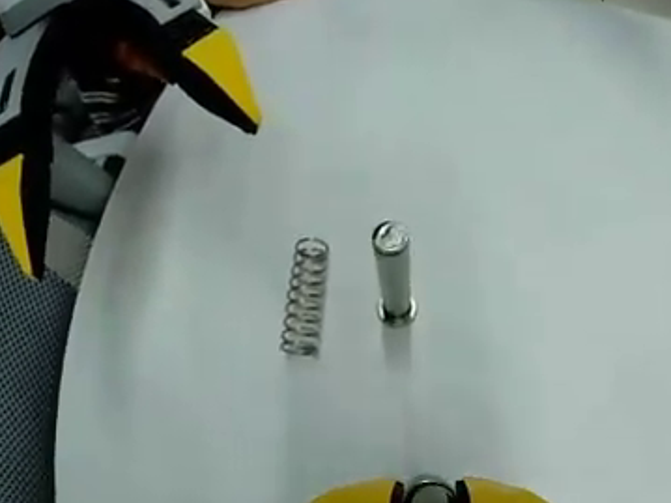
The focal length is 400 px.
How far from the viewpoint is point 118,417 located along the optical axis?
6.58 inches

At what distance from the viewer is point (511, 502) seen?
0.08 meters

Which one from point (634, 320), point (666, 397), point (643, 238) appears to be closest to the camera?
point (666, 397)

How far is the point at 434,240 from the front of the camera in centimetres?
18.8

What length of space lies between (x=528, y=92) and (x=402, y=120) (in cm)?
9.8

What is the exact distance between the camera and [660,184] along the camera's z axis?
0.617 ft

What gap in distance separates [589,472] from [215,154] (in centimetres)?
27.5

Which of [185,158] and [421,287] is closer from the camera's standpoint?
[421,287]

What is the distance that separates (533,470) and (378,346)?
83 millimetres

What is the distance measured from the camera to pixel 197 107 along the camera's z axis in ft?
0.97

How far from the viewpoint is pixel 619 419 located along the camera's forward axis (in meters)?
0.12

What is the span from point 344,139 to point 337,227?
0.222ft

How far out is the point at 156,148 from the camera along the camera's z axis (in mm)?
277

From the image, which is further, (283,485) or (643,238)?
(643,238)

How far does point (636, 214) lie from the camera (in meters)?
0.18

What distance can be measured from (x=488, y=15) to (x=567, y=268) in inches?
11.58

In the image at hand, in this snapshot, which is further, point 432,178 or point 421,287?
point 432,178

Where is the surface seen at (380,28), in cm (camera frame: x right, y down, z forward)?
(3.0, -20.5, 32.2)

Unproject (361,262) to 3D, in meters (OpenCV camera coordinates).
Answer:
(0.012, 0.005, 0.188)

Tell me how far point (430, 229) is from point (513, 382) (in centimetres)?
8.4

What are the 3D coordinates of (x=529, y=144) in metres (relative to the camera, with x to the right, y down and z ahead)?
(0.114, -0.069, 0.216)

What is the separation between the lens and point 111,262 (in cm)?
22.3

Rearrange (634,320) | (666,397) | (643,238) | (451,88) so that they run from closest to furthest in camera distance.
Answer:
(666,397) → (634,320) → (643,238) → (451,88)
